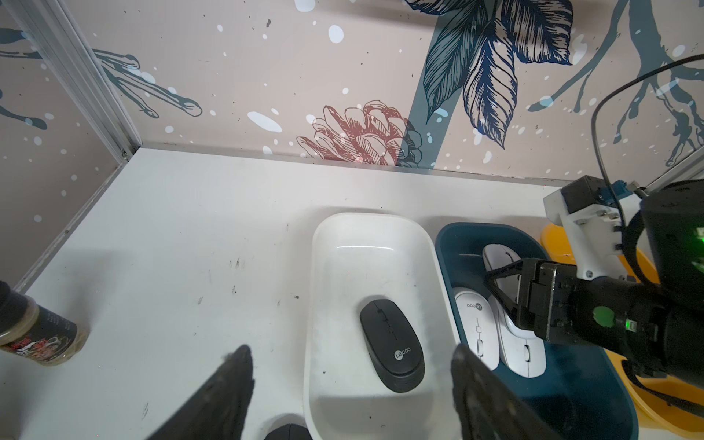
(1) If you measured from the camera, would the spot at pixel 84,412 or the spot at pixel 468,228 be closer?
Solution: The spot at pixel 84,412
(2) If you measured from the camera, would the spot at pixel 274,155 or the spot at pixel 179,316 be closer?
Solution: The spot at pixel 179,316
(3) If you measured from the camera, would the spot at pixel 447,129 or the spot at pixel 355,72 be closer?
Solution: The spot at pixel 355,72
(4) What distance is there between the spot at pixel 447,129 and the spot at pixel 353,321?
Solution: 397 mm
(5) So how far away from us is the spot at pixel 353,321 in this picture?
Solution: 324 mm
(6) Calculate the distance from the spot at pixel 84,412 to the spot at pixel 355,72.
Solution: 526 mm
